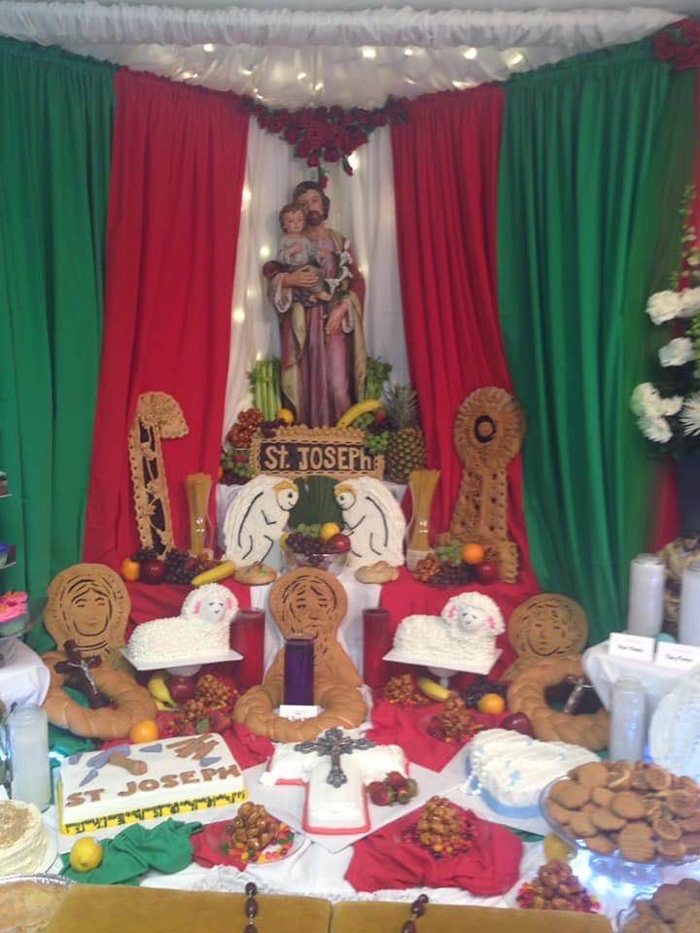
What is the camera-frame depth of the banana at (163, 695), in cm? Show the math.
Edges: (152, 675), (168, 711)
True size across the view: about 15.6 cm
Size in the image = sqrt((168 - 152)^2 + (711 - 675)^2) = 39 px
Focal length: about 840 px
Depth = focal length * true size / size in the image = 840 * 15.6 / 39 = 336.0 cm
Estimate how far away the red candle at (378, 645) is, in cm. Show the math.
Edges: (376, 607), (375, 692)
True size across the view: about 35.9 cm
Size in the image = sqrt((376 - 375)^2 + (692 - 607)^2) = 85 px
Depth = focal length * true size / size in the image = 840 * 35.9 / 85 = 354.8 cm
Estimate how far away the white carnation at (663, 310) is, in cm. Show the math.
Edges: (661, 290), (661, 325)
True size across the view: about 13.0 cm
Size in the image = 325 - 290 = 35 px
Depth = focal length * true size / size in the image = 840 * 13.0 / 35 = 312.0 cm
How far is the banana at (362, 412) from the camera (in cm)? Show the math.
Edges: (336, 424), (381, 401)
True size across the view: about 25.4 cm
Size in the image = sqrt((381 - 336)^2 + (424 - 401)^2) = 51 px
Depth = focal length * true size / size in the image = 840 * 25.4 / 51 = 418.4 cm
